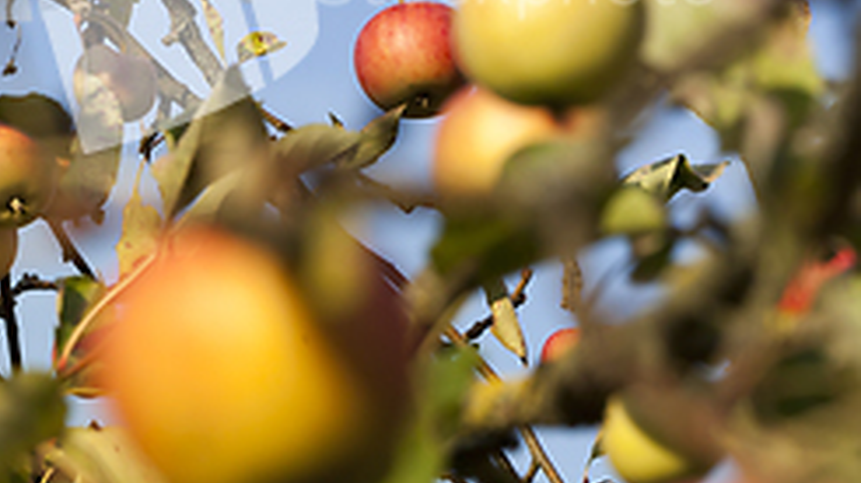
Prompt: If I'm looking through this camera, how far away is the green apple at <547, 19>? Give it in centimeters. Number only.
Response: 69.8

